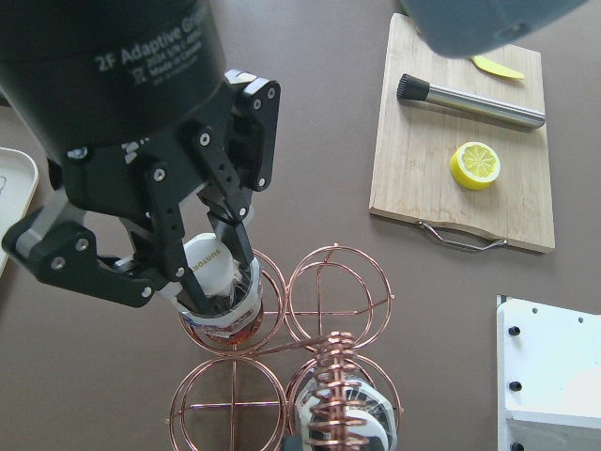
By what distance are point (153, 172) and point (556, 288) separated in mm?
523

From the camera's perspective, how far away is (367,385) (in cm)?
30.3

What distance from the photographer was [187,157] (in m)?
0.200

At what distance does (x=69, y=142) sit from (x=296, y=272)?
1.145ft

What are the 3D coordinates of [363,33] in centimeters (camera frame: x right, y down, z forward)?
(9.2, -28.5, 64.0)

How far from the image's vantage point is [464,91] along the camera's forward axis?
58.4 centimetres

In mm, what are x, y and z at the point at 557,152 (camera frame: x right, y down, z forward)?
(363, -107, 617)

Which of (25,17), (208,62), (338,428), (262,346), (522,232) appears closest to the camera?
(25,17)

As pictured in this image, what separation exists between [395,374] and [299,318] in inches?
4.66

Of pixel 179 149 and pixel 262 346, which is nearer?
pixel 179 149

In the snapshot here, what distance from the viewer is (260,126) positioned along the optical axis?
0.758 feet

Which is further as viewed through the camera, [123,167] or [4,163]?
[4,163]

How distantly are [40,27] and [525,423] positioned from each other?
0.500 meters

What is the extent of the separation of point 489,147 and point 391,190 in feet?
0.534

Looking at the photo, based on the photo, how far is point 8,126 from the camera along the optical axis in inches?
19.50

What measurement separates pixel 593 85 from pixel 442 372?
532 millimetres

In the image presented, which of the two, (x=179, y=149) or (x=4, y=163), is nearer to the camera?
(x=179, y=149)

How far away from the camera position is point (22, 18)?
0.119 m

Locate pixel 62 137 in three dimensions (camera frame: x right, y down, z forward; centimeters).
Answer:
(-8.1, -3.1, 14.8)

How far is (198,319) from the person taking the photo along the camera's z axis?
29.5 centimetres

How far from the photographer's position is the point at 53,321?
42.7 centimetres

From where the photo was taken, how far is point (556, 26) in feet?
2.358

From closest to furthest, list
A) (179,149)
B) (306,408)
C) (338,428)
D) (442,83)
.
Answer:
(179,149), (338,428), (306,408), (442,83)
